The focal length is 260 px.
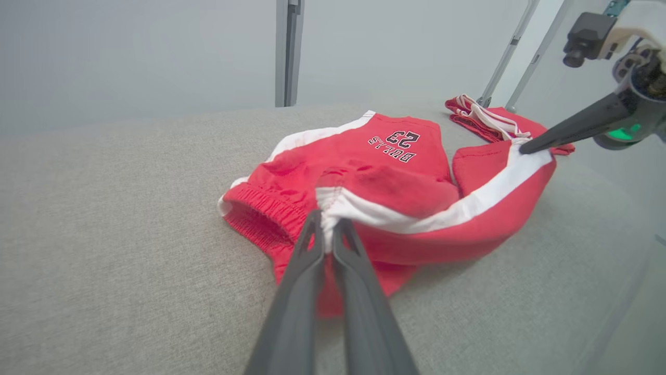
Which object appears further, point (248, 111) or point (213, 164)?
point (248, 111)

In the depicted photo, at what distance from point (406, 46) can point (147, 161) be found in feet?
2.73

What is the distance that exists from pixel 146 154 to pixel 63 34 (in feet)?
1.28

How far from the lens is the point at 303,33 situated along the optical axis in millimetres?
643

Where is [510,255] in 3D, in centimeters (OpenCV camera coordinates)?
(17.2, 5.3, 24.1)

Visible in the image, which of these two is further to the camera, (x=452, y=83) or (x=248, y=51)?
(x=452, y=83)

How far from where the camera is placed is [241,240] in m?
0.20

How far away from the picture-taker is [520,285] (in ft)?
0.72

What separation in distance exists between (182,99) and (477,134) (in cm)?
61.9

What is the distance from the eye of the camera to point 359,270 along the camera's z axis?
0.07 meters

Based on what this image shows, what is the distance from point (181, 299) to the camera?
162mm

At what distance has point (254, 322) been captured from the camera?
0.16 metres

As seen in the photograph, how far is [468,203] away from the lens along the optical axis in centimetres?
16.4

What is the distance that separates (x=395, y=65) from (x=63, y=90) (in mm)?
843

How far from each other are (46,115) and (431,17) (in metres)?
1.01

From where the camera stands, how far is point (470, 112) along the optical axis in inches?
18.29

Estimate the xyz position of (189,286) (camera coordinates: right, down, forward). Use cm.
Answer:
(-9.4, 5.7, 16.8)

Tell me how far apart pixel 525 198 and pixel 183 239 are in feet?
0.88

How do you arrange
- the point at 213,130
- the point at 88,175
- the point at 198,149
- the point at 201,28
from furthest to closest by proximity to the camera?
the point at 201,28 → the point at 213,130 → the point at 198,149 → the point at 88,175

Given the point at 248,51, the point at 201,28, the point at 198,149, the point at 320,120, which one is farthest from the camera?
the point at 248,51

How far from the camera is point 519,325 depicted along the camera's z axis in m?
0.19

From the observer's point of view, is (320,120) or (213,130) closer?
(213,130)

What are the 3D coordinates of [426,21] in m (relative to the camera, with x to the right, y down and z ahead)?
(0.302, -0.564, 0.783)
